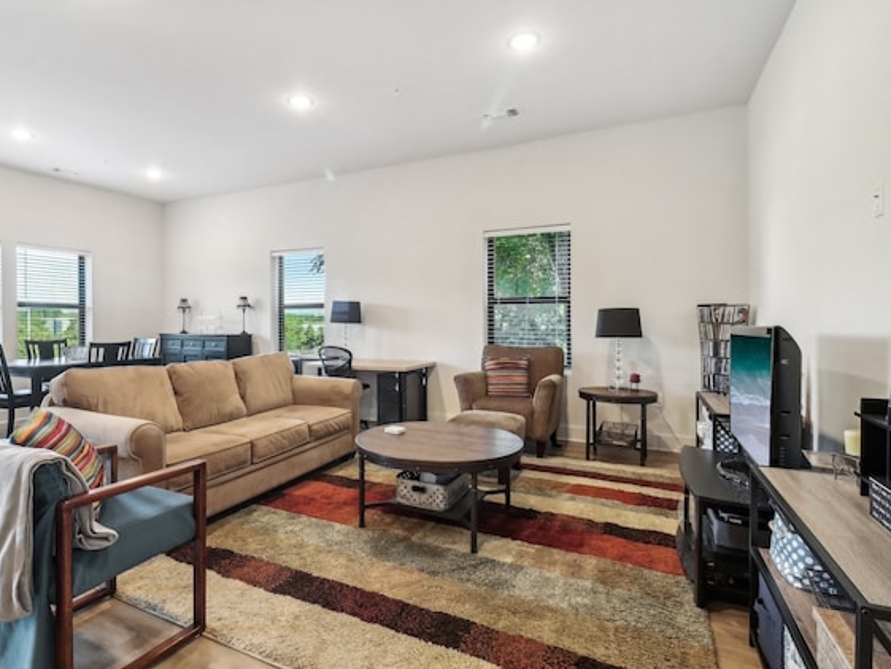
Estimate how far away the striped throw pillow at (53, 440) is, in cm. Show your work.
Edges: (13, 432), (104, 483)
Physical span ≈ 36.0 cm
Span in the image = √((104 - 13)² + (483 - 432)²) = 104 px
Focal length ≈ 500 px
Distance = focal length · physical span / span in the image = 500 · 36.0 / 104 = 173.1 cm
